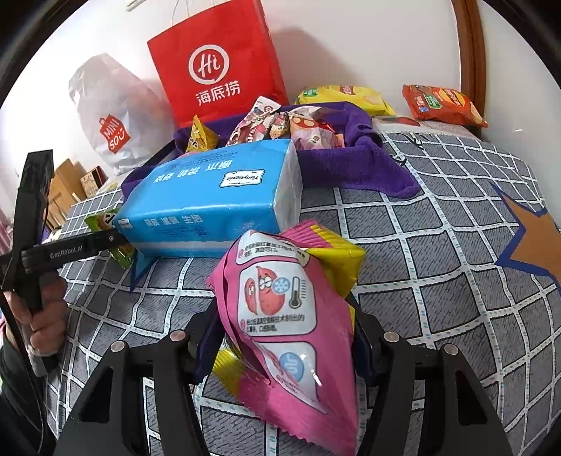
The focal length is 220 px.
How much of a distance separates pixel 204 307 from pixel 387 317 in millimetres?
118

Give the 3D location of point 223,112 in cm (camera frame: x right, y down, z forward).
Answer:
(-11.8, -24.3, 35.4)

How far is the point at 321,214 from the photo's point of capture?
17.5 cm

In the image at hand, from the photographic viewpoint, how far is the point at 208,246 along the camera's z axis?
151 mm

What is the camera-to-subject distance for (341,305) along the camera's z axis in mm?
82

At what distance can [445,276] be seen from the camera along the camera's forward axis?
0.374 feet

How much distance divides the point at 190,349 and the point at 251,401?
0.040 metres

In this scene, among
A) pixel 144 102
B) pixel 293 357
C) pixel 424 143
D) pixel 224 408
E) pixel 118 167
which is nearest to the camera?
pixel 293 357

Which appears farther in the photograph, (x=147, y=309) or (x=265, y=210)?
(x=147, y=309)

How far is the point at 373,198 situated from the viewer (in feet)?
0.578

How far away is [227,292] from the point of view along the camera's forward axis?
8.1 cm

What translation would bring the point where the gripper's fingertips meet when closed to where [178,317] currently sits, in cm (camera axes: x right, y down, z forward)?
(-7.7, 1.9, 0.4)

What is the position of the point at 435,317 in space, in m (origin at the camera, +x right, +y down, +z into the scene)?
(0.090, 0.047, 0.100)

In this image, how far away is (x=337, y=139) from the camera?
0.769 ft

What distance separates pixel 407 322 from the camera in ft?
0.340

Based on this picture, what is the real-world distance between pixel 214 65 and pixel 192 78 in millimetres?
54

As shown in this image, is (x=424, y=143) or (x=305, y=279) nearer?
(x=305, y=279)

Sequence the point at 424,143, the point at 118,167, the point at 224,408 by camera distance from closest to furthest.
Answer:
1. the point at 224,408
2. the point at 424,143
3. the point at 118,167

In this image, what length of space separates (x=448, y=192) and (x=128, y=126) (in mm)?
559

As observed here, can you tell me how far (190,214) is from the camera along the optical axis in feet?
0.411

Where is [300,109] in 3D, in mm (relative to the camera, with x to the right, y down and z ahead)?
(21, -173, 253)

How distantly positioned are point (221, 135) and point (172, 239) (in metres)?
0.288

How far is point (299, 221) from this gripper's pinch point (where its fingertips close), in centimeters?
7.0

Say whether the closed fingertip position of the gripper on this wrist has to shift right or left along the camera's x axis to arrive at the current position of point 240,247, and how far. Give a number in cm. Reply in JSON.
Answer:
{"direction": "left", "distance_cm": 1.9}

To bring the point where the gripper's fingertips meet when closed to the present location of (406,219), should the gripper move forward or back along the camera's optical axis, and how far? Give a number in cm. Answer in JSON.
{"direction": "forward", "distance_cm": 2.4}

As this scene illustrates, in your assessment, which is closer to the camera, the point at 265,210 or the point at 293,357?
the point at 293,357

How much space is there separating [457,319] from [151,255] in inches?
9.84
